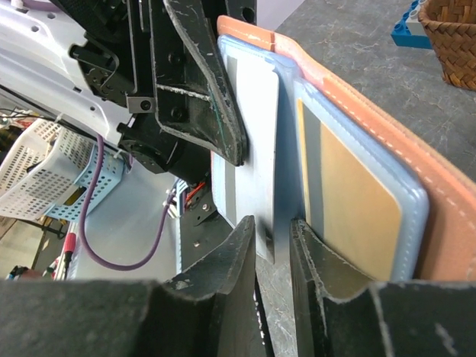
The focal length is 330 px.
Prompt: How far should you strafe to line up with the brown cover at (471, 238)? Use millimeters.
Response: That's 41mm right.

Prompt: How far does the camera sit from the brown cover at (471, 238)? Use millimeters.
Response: Estimated at 66mm.

